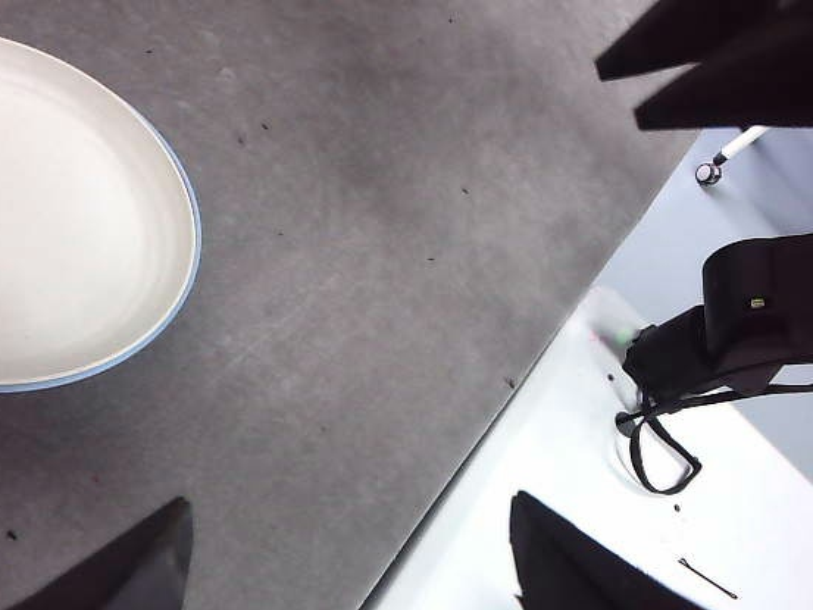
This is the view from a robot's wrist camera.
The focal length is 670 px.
How far does the round matte white plate seen at <37, 231> lie from the point of view of this shot (centimetres)? Roughly is fine.
It's roughly 34 cm from the lens.
How much up or down, in tool terms, separates the jaws' aim from the round matte white plate seen at <37, 231> (centimetres)? Roughly is fine.
Roughly 1 cm up.
Please report the left/right offset of the round matte white plate seen at <37, 231> from the gripper. Use centimetres. Roughly is fine.
Looks like 16 cm to the left.
